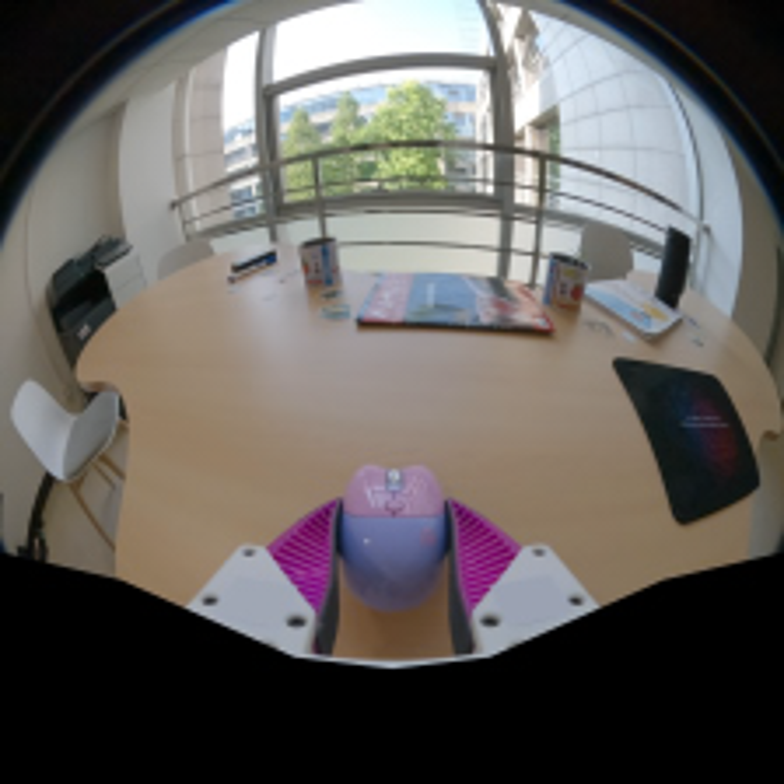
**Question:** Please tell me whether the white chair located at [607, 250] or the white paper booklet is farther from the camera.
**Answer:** white chair

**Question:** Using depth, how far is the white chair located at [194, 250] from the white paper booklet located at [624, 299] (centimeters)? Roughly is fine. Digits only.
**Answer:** 181

